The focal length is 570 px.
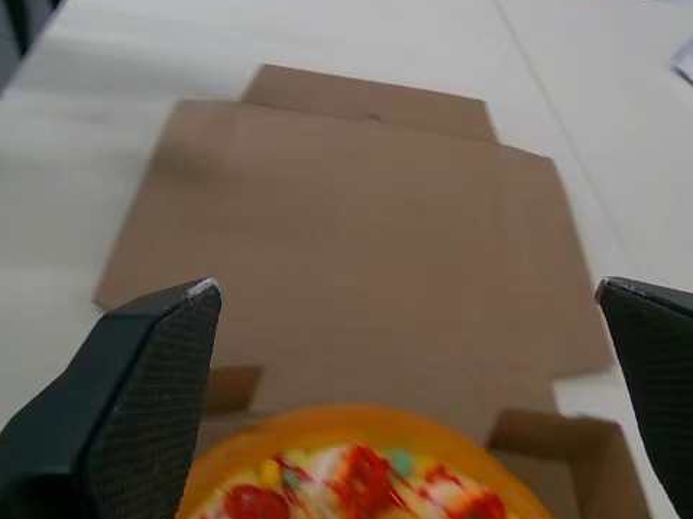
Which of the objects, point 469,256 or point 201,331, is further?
point 469,256

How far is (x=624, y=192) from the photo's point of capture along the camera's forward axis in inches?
15.63

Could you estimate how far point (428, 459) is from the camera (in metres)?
0.21

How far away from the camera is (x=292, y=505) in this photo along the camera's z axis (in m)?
0.20

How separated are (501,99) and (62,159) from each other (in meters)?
0.33

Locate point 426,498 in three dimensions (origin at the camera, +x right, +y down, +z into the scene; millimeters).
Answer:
(28, 84, 201)

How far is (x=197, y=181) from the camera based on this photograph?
33.0 centimetres

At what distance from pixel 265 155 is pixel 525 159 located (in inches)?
7.35

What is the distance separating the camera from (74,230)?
0.970 ft

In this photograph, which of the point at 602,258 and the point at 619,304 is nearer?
the point at 619,304

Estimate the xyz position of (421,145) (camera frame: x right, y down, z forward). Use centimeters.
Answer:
(5.2, -8.0, 39.0)

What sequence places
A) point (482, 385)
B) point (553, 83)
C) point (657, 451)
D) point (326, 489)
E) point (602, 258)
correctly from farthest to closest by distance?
point (553, 83), point (602, 258), point (482, 385), point (326, 489), point (657, 451)

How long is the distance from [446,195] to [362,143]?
0.226 feet

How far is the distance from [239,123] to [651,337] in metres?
0.33

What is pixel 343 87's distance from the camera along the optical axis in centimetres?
42.5

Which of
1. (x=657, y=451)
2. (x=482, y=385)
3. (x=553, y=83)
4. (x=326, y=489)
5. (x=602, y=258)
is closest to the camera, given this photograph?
(x=657, y=451)

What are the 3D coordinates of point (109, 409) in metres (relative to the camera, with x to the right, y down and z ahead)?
(-0.026, 0.016, 0.062)

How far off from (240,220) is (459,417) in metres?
0.16

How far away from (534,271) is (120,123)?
27.1 cm

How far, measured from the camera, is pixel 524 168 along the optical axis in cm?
39.5

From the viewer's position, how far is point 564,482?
24.4 cm

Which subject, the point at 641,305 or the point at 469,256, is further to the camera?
the point at 469,256

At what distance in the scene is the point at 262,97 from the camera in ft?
1.31
